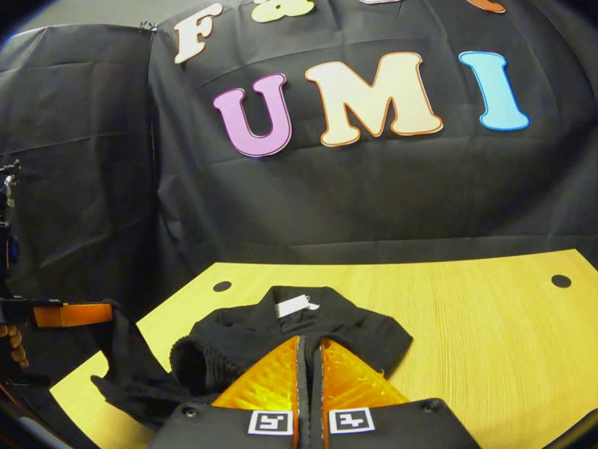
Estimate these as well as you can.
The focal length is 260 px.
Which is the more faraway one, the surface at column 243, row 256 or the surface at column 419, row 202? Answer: surface at column 243, row 256
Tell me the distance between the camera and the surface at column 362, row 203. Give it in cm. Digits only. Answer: 79.0
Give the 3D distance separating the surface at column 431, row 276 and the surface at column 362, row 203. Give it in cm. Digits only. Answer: 35.2
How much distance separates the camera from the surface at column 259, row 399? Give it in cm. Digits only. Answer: 7.6
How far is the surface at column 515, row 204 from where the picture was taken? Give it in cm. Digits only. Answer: 60.2
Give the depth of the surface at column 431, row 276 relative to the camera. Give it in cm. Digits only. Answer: 51.6
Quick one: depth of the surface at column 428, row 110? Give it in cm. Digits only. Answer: 61.4
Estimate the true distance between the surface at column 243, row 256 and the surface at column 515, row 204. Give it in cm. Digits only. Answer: 100.5
